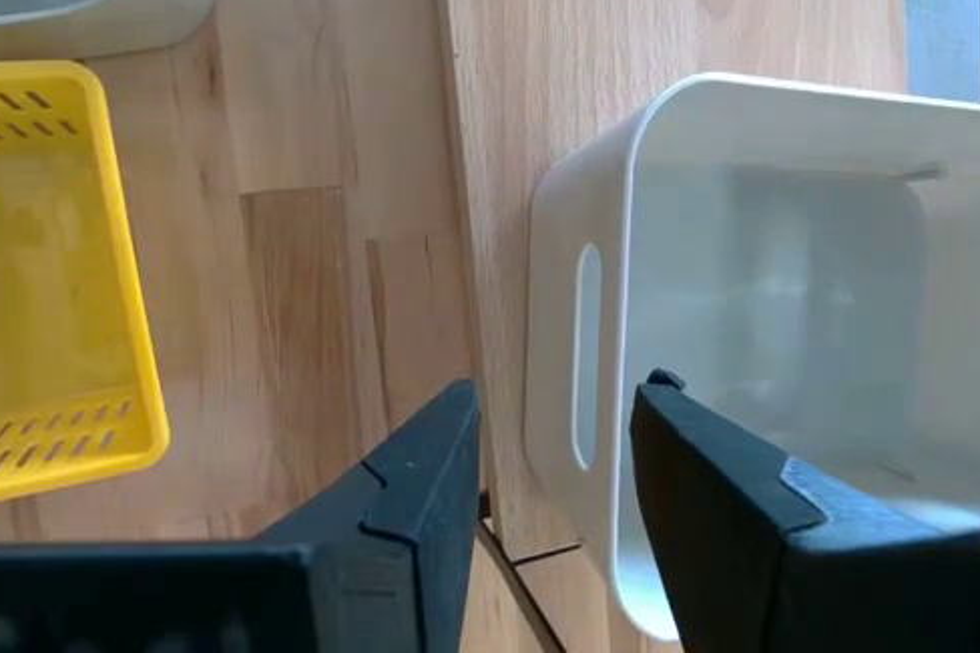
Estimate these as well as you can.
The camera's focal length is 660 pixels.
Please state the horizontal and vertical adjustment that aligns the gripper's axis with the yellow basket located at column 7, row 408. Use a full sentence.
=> The sideways and vertical offset from the gripper's axis to the yellow basket located at column 7, row 408 is 17.7 cm left and 5.8 cm down.
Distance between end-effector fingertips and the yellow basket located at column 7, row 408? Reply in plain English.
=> Distance from the fingertips to the yellow basket located at column 7, row 408: 21.0 cm.
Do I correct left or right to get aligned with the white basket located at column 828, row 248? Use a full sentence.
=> To line up with the white basket located at column 828, row 248, the gripper must shift right.
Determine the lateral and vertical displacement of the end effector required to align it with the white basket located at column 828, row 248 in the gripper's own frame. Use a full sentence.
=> To center the white basket located at column 828, row 248 on the tool axis, the gripper moves 13.1 cm right and 2.4 cm down.
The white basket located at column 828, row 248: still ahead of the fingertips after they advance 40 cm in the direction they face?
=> Nope.
